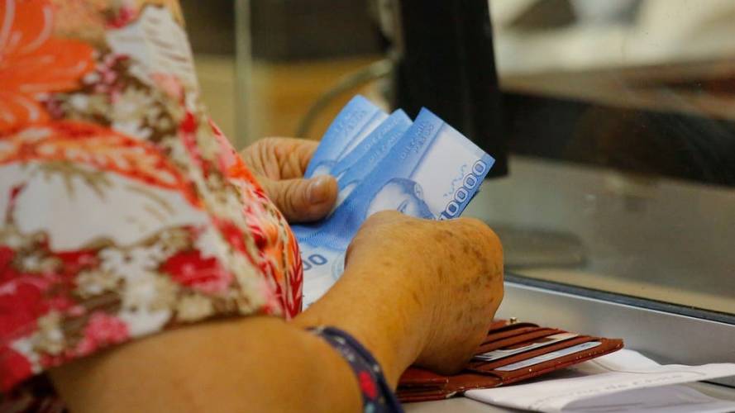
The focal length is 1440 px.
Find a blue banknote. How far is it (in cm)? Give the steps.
Position in the image: (397, 187)
Opposite edges: (304, 264), (468, 140)
Apparent size = √((468 - 304)² + (264 - 140)²) = 206 px
True size ≈ 12.6 cm
Depth = focal length · true size / apparent size = 1440 · 12.6 / 206 = 88.1 cm
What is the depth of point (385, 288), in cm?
72.9
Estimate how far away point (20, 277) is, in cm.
62.2
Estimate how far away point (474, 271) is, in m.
0.79
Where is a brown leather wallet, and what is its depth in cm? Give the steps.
Position in the image: (508, 360)
Opposite edges: (397, 390), (622, 340)
Apparent size = √((622 - 397)² + (390 - 340)²) = 230 px
True size ≈ 13.5 cm
Depth = focal length · true size / apparent size = 1440 · 13.5 / 230 = 84.5 cm
